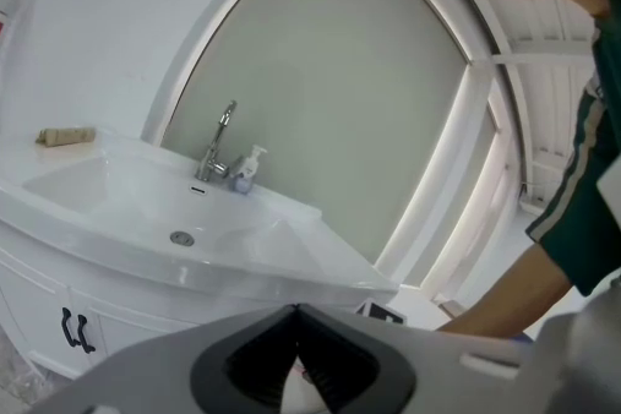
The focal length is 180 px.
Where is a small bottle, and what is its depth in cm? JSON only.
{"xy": [243, 176], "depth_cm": 58.7}
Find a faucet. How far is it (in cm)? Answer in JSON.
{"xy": [207, 165], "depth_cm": 54.5}
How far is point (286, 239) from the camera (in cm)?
56.8
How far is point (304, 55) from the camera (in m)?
0.677
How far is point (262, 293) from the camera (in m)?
0.264
